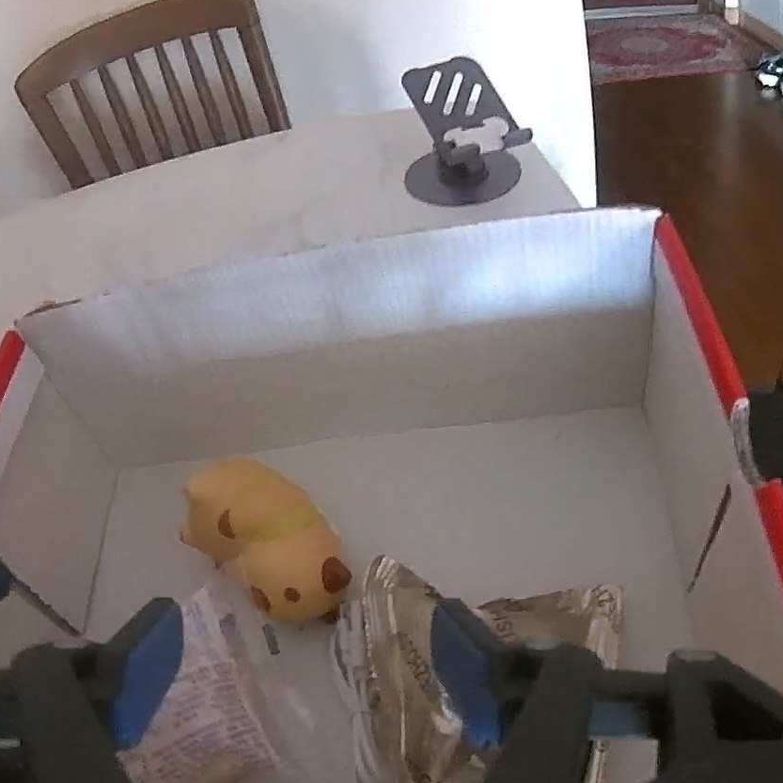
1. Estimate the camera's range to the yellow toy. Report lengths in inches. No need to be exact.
roughly 10 inches
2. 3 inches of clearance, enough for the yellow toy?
yep
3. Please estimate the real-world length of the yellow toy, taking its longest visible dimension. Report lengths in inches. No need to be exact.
roughly 3 inches
